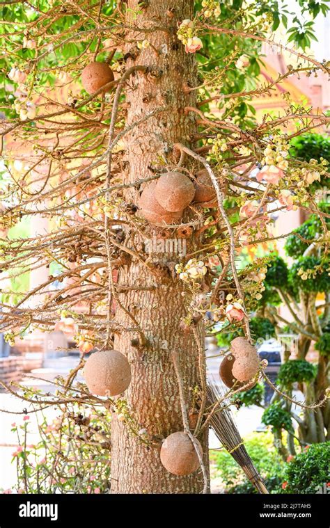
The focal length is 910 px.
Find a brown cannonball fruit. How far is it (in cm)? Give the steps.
Pixel: (107, 373)
Edge pixels: (83, 374), (130, 372)
Apparent size = sqrt((130 - 83)^2 + (374 - 372)^2) = 47 px
Actual size ≈ 15.5 cm
Depth = focal length * actual size / apparent size = 910 * 15.5 / 47 = 300.1 cm
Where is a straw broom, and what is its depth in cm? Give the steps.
Pixel: (232, 438)
Edge pixels: (207, 388), (261, 492)
Apparent size = sqrt((261 - 207)^2 + (492 - 388)^2) = 117 px
Actual size ≈ 49.8 cm
Depth = focal length * actual size / apparent size = 910 * 49.8 / 117 = 387.3 cm
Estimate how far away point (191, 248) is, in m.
3.50
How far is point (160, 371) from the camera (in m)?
3.43
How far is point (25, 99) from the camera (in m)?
3.25
